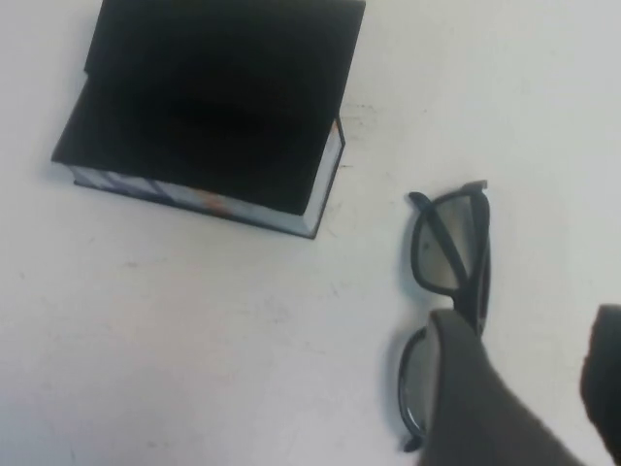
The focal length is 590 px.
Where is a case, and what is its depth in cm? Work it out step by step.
Location: (209, 108)
Opposite edges: (86, 62), (340, 120)
Apparent size = sqrt((340 - 86)^2 + (120 - 62)^2) = 261 px
Real size ≈ 16.1 cm
Distance = focal length * real size / apparent size = 590 * 16.1 / 261 = 36.4 cm
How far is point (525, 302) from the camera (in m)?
0.320
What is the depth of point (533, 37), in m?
0.370
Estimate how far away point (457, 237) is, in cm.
33.8
